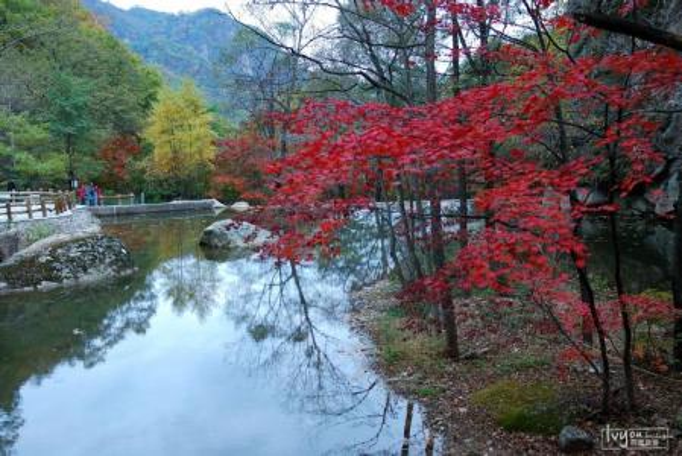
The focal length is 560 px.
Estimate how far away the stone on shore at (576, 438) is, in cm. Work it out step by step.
Edge pixels: (557, 438), (593, 438)
Real size ≈ 35.7 cm
Apparent size = 593 - 557 = 36 px
Depth = focal length × real size / apparent size = 560 × 35.7 / 36 = 555.3 cm
